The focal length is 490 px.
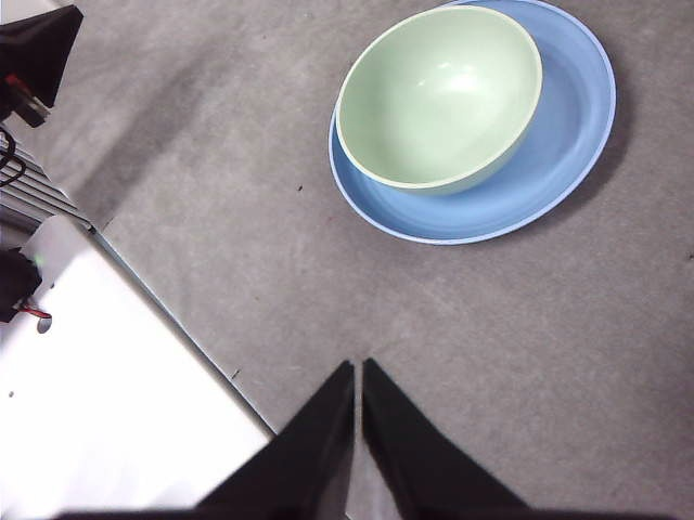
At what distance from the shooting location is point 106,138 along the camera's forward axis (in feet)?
1.73

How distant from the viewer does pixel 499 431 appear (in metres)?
0.29

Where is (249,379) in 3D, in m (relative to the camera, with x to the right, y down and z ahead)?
(-0.080, 0.092, 0.369)

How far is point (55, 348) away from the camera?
454 mm

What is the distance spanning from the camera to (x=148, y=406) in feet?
1.29

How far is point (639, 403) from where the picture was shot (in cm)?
27.3

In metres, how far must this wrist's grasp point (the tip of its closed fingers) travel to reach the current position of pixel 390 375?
0.21

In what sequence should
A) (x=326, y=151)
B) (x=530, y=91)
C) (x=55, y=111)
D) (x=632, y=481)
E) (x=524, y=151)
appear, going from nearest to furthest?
(x=632, y=481)
(x=530, y=91)
(x=524, y=151)
(x=326, y=151)
(x=55, y=111)

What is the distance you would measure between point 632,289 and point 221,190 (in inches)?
13.10

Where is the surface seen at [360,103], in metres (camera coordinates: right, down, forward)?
(0.004, -0.115, 0.363)

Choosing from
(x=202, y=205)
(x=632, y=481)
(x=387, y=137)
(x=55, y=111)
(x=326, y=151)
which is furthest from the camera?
(x=55, y=111)

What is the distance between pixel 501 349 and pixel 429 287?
2.49 inches

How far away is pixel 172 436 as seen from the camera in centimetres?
37.8

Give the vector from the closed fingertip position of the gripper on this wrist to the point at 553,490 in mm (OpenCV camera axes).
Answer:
(110, 100, 152)

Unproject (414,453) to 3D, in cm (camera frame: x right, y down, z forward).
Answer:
(1.0, 3.1, 7.9)

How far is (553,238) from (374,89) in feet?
0.56

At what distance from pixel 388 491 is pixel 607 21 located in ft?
1.28

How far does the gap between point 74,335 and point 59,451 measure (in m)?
0.10

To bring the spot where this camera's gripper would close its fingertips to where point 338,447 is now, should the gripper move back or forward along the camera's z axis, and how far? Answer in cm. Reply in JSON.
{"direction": "back", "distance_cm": 3.3}

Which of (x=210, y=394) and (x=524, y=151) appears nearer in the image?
(x=524, y=151)

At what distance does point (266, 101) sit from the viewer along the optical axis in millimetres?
458

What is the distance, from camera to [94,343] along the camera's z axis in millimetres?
438

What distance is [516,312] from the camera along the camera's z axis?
0.31 m

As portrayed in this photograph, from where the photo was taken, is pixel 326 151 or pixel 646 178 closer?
pixel 646 178

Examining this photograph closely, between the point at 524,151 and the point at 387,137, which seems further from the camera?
the point at 387,137

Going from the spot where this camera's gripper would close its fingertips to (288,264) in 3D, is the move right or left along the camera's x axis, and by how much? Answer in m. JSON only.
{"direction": "left", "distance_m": 0.054}

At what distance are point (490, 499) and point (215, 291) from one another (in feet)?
1.20
